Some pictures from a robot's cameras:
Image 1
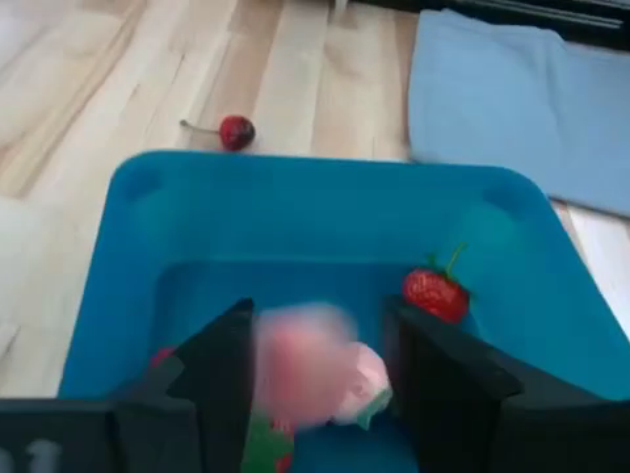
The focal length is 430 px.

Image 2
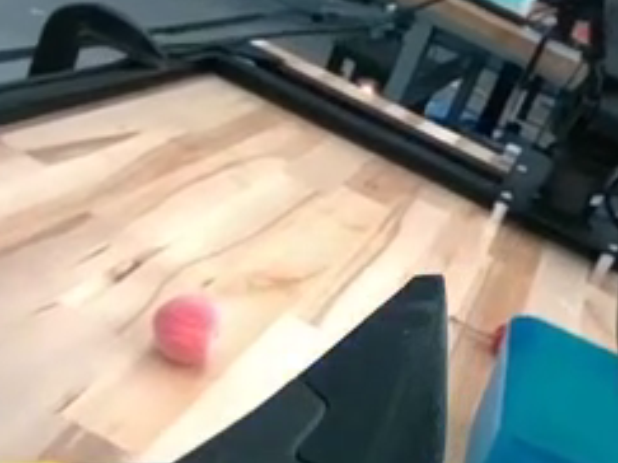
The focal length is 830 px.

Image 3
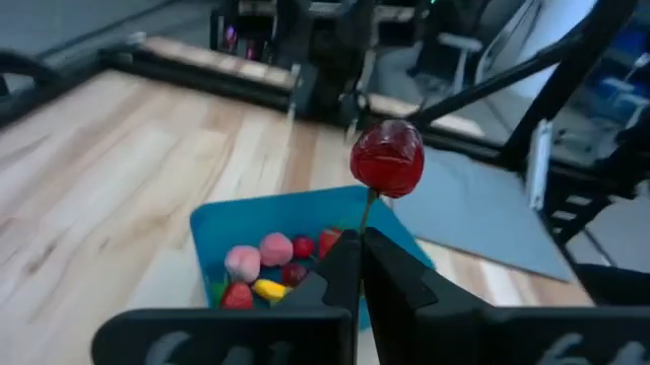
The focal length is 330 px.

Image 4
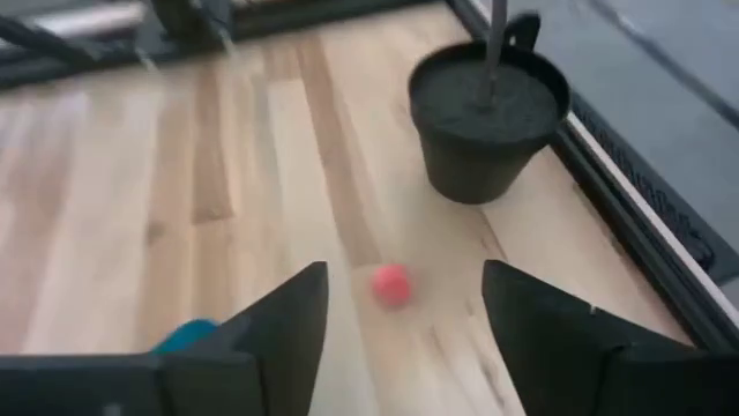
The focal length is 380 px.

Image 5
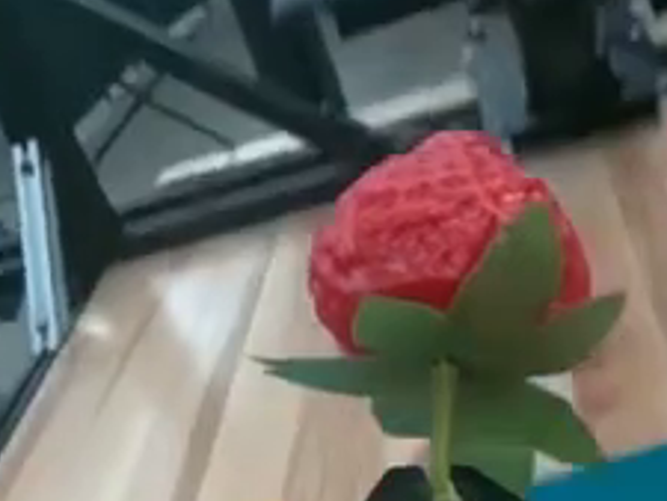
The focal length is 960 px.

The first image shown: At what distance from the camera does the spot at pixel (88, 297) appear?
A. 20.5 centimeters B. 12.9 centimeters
B. 12.9 centimeters

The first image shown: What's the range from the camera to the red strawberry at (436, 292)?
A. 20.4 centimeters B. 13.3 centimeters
A. 20.4 centimeters

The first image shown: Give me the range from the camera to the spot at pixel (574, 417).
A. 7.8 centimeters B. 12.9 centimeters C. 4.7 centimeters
C. 4.7 centimeters

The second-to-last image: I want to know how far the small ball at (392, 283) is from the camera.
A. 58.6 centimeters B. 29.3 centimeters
B. 29.3 centimeters

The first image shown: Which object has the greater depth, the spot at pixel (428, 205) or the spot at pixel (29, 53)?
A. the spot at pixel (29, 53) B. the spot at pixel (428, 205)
A. the spot at pixel (29, 53)

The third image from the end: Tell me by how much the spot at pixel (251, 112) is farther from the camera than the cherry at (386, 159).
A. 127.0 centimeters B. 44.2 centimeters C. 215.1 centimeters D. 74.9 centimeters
B. 44.2 centimeters

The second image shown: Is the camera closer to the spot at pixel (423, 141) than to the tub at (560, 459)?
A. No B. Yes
A. No

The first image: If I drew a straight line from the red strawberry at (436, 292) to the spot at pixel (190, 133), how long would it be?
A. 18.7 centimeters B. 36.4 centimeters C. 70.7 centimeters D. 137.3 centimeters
A. 18.7 centimeters

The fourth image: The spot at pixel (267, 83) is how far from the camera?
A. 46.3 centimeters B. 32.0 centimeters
A. 46.3 centimeters

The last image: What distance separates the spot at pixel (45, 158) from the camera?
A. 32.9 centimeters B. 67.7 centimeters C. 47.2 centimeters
B. 67.7 centimeters

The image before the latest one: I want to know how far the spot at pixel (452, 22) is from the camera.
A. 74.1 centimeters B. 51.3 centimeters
B. 51.3 centimeters

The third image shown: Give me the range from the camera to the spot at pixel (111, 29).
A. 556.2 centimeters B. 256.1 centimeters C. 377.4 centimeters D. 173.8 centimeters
B. 256.1 centimeters

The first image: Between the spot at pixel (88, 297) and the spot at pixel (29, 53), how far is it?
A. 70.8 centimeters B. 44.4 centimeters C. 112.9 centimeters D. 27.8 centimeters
D. 27.8 centimeters

